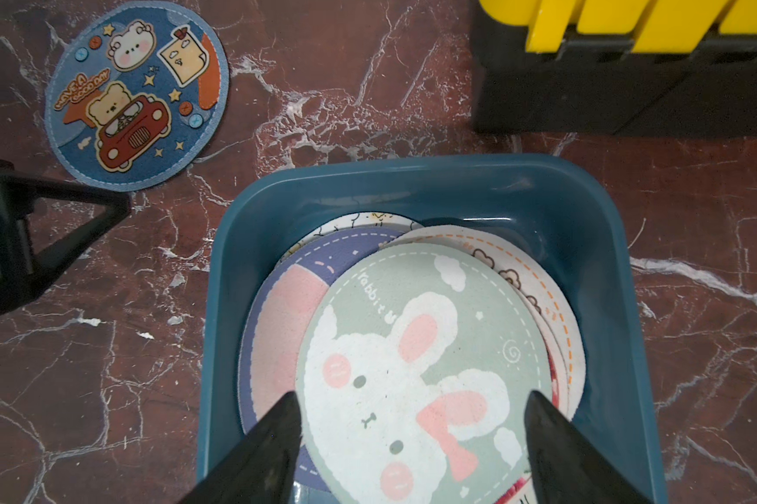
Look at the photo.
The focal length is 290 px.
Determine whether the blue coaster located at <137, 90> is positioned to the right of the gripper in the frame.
No.
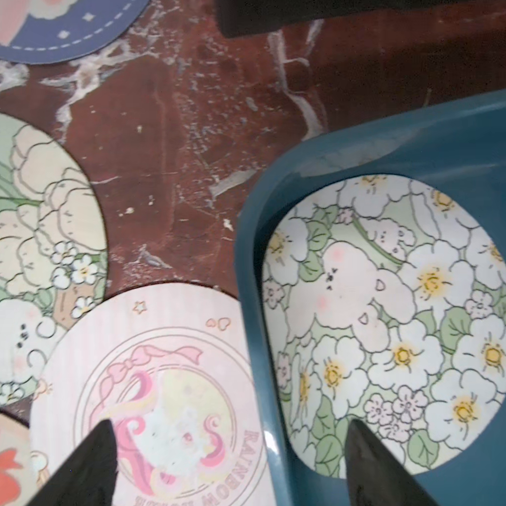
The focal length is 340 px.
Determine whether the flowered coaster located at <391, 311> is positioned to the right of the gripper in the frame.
Yes.
